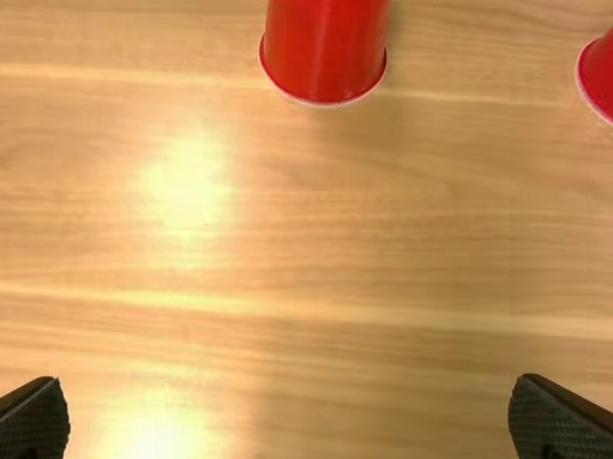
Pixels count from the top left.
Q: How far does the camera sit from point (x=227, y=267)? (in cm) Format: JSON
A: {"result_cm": 28.5}
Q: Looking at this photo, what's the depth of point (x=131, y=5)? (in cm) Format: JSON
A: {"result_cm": 36.0}
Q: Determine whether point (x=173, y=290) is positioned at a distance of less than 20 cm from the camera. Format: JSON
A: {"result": false}
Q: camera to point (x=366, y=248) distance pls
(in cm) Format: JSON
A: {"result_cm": 29.6}
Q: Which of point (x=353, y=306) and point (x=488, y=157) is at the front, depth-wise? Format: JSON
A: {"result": "point (x=353, y=306)"}
